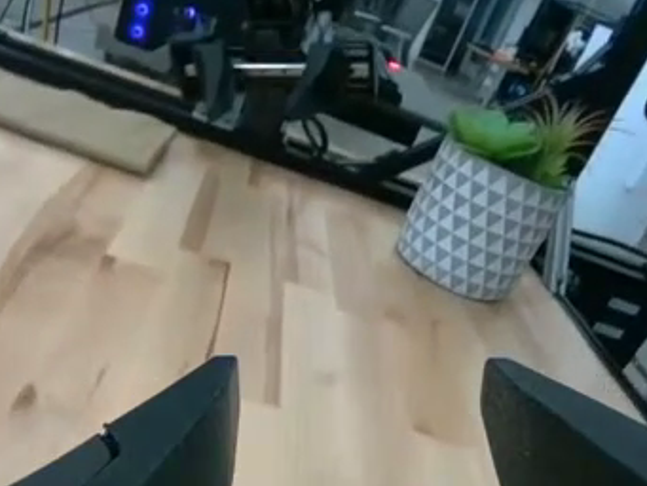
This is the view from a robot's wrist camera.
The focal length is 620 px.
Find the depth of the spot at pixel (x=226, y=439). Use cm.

That's 9.2 cm.

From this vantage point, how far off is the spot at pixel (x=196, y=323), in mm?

Somewhere near 389 mm.

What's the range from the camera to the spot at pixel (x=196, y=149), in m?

About 0.648 m from the camera.

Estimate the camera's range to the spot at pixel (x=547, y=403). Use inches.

Maybe 3.3 in.

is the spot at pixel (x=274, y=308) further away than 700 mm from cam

No

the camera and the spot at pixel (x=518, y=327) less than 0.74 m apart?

Yes

